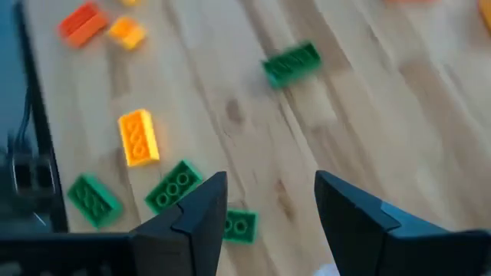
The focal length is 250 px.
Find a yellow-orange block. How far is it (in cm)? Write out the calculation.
Pixel: (135, 122)
Opposite edges: (132, 112), (144, 164)
Apparent span = √((144 − 132)² + (164 − 112)²) = 53 px
Real span ≈ 6.7 cm
Depth = focal length × real span / apparent span = 250 × 6.7 / 53 = 31.6 cm
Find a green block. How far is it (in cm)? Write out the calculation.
Pixel: (181, 180)
Opposite edges: (150, 207), (194, 168)
Apparent span = √((194 − 150)² + (207 − 168)²) = 59 px
Real span ≈ 6.7 cm
Depth = focal length × real span / apparent span = 250 × 6.7 / 59 = 28.4 cm
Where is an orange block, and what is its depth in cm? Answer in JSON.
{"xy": [86, 21], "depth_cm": 34.7}
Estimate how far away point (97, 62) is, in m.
0.354
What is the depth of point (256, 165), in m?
0.292
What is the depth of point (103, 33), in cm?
36.3
